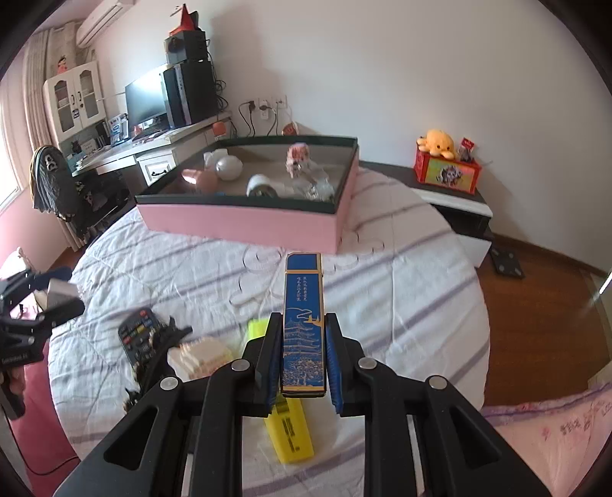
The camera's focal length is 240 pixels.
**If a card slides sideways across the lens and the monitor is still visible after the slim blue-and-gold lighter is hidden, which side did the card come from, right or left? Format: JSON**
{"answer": "right"}

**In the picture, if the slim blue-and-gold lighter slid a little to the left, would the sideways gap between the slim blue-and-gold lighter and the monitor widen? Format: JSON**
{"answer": "no"}

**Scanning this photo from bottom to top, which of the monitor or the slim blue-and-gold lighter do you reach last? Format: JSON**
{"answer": "the monitor"}

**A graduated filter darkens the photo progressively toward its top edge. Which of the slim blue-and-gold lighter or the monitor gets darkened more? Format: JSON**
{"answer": "the monitor"}

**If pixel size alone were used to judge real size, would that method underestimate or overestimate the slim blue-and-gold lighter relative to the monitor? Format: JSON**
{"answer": "overestimate"}

